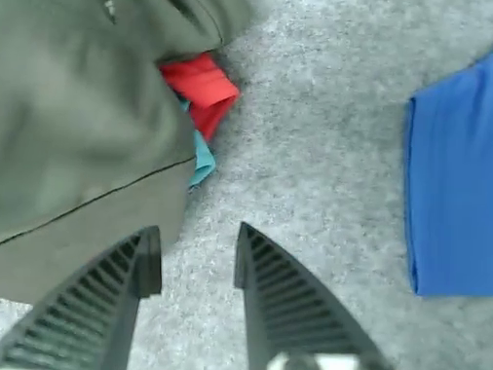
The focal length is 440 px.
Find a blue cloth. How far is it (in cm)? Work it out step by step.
Location: (454, 114)
Endpoints: (452, 75), (452, 294)
Apparent size = 294 - 75 = 219 px
True size: about 11.5 cm
Distance = focal length * true size / apparent size = 440 * 11.5 / 219 = 23.1 cm
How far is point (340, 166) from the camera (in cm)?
23.8
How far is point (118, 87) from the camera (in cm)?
15.1
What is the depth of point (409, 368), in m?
0.24
